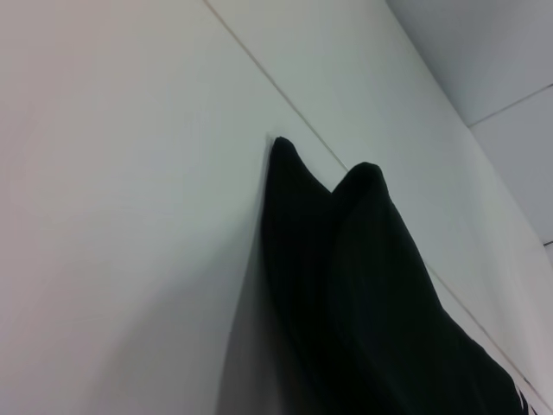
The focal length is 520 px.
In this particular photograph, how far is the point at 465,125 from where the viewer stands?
995mm

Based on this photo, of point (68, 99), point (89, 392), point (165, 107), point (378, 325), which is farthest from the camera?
point (378, 325)

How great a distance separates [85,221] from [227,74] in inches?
6.38

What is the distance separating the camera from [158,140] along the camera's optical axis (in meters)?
0.232

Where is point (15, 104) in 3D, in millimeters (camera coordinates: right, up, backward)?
(-85, 36, -179)

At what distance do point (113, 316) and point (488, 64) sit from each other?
911mm

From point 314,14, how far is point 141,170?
1.175ft

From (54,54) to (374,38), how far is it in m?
0.547

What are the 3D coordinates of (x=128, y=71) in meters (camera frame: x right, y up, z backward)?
(-0.063, 0.062, -0.237)

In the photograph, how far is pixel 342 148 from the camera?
416mm

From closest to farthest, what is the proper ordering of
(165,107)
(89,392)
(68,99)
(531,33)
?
(89,392)
(68,99)
(165,107)
(531,33)

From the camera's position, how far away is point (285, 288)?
10.19 inches

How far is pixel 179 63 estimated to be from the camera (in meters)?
0.274

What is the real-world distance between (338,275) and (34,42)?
0.600ft

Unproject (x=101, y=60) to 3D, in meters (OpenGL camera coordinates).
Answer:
(-0.072, 0.064, -0.225)

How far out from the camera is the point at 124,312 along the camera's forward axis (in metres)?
0.178

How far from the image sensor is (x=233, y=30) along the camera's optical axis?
0.345 metres

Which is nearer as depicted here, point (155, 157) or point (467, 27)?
point (155, 157)

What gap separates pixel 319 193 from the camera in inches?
13.01

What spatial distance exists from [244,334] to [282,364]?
0.027 m

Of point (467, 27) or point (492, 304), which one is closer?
point (492, 304)

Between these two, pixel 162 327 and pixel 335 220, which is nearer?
pixel 162 327

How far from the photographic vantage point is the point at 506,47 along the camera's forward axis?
0.901 meters
